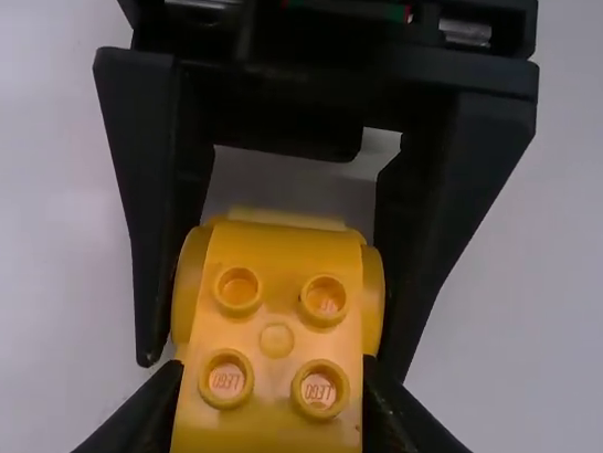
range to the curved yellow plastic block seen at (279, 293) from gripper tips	2.3 cm
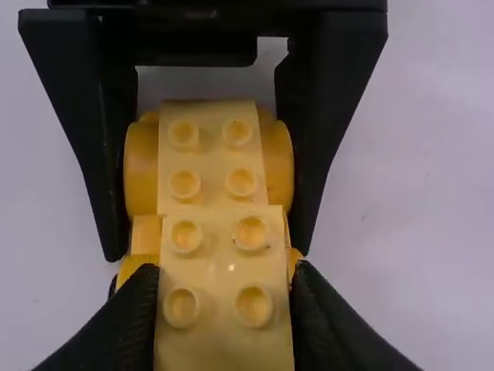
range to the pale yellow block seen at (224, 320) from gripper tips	1.4 cm
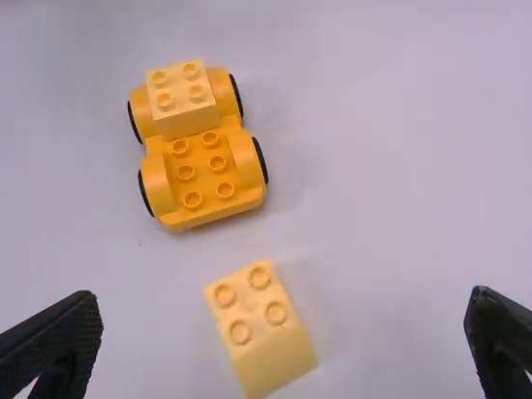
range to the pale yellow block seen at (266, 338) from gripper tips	6.4 cm
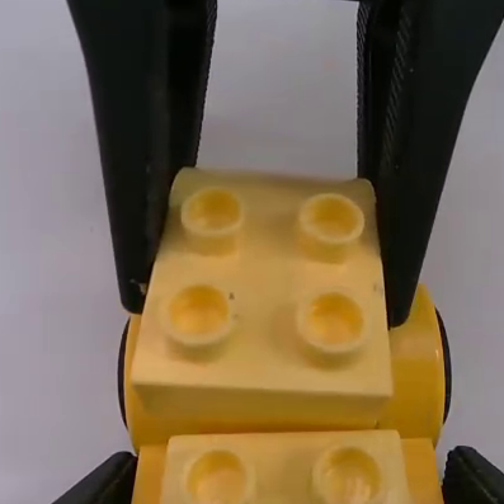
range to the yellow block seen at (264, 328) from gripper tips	4.2 cm
